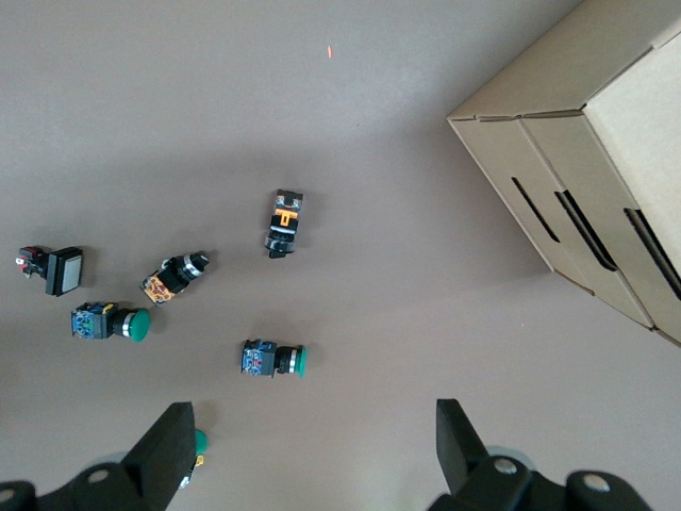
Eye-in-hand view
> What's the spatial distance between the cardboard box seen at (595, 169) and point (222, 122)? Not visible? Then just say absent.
0.36 m
